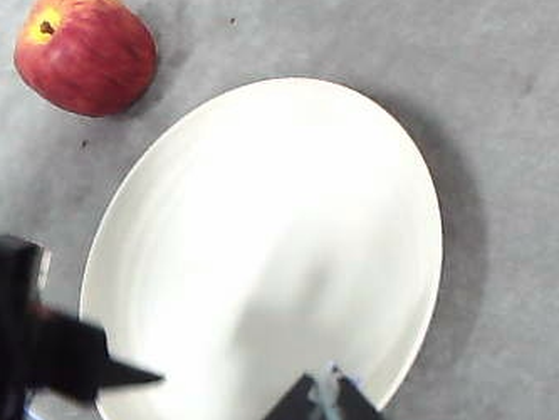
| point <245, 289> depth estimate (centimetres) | 38.7 |
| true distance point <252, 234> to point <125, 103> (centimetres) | 12.7 |
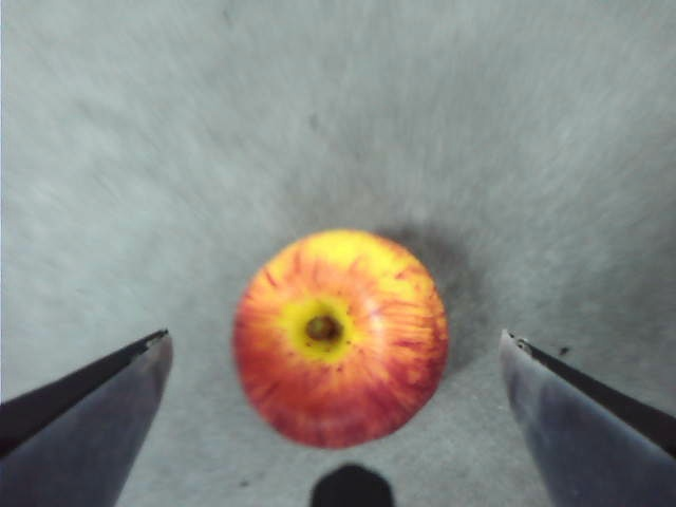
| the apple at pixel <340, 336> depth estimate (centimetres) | 14.0 |
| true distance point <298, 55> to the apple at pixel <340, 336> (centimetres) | 14.8 |
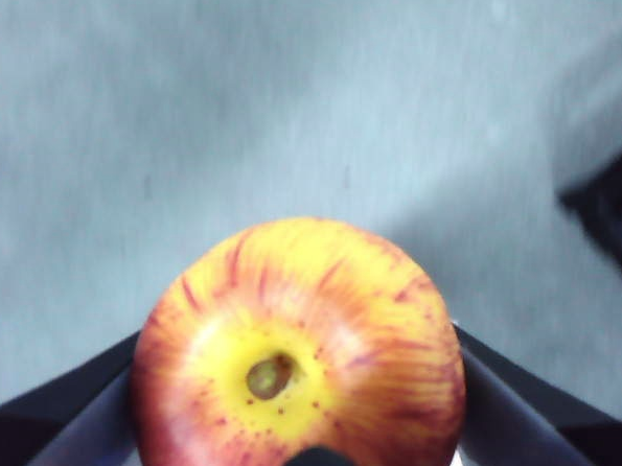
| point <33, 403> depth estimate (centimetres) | 8.1 |
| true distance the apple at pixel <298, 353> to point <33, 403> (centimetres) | 4.6 |
